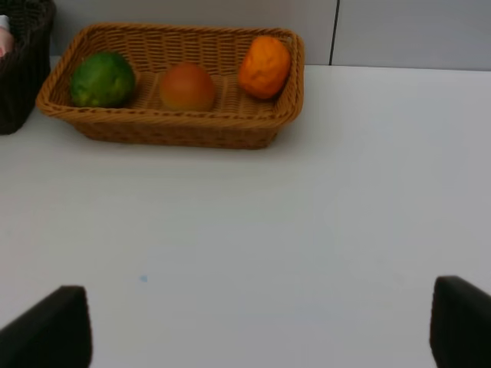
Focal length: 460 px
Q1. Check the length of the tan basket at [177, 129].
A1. Roughly 301 mm

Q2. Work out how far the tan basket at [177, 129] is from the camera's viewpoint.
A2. Roughly 521 mm

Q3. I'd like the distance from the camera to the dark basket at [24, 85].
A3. Roughly 574 mm

